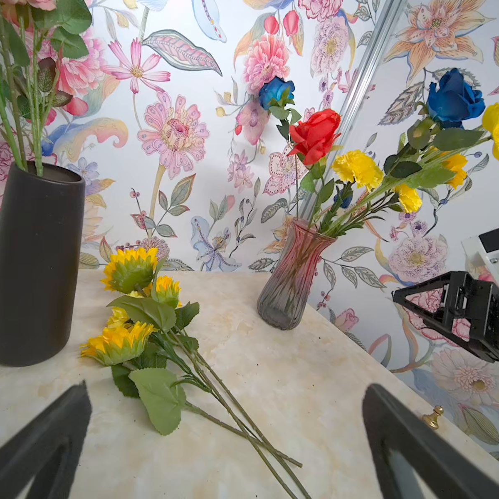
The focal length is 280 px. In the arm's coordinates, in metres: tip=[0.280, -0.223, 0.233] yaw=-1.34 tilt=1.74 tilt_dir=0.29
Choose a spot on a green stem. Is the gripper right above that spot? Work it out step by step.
Green stem: at (196, 409)
Going straight down, the gripper lands: below the image
Error right in the image ≈ 0.036 m
Error up in the image ≈ 0.206 m
Image right, in the arm's axes = (cos(yaw), sin(yaw)) = (cos(-1.34), sin(-1.34)) = (0.229, -0.973)
Image up, in the arm's axes = (-sin(yaw), cos(yaw)) = (0.973, 0.229)
Move = error right * image right + error up * image up = 0.036 * (0.229, -0.973) + 0.206 * (0.973, 0.229) = (0.209, 0.012) m
New position = tip + move = (0.280, -0.223) + (0.209, 0.012) = (0.489, -0.211) m
Distance to move = sqrt(0.209^2 + 0.012^2) = 0.209 m
Lined up (within 0.02 m)? 0.209 >= 0.02, so no
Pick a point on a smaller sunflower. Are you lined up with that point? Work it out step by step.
Smaller sunflower: at (129, 271)
Going straight down, the gripper lands: below the image
Error right in the image ≈ -0.111 m
Error up in the image ≈ 0.321 m
Image right, in the arm's axes = (cos(yaw), sin(yaw)) = (cos(-1.34), sin(-1.34)) = (0.229, -0.973)
Image up, in the arm's axes = (-sin(yaw), cos(yaw)) = (0.973, 0.229)
Move = error right * image right + error up * image up = -0.111 * (0.229, -0.973) + 0.321 * (0.973, 0.229) = (0.287, 0.182) m
New position = tip + move = (0.280, -0.223) + (0.287, 0.182) = (0.567, -0.041) m
Distance to move = sqrt(0.287^2 + 0.182^2) = 0.340 m
Lined up (within 0.02 m)? 0.340 >= 0.02, so no
